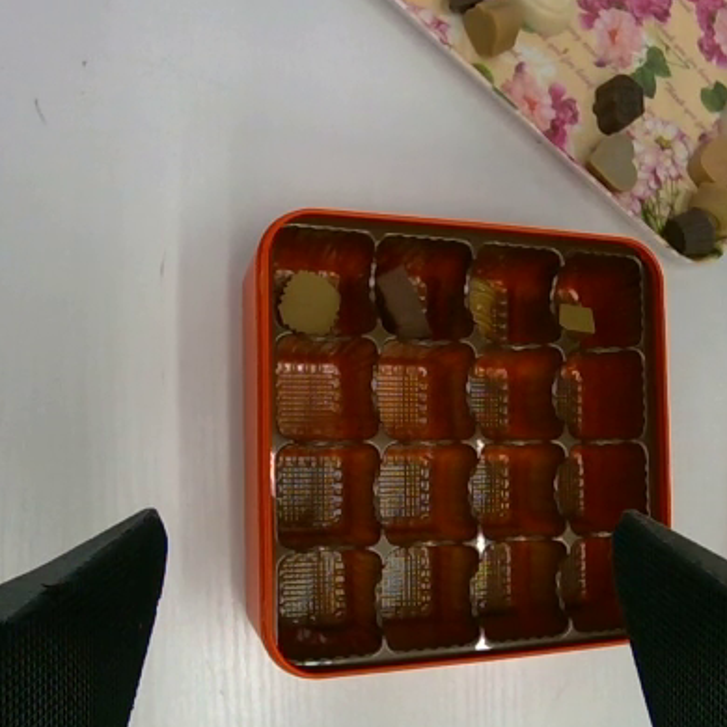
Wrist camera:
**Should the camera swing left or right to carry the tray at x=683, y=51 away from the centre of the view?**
left

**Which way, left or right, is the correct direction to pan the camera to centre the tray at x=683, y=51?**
right

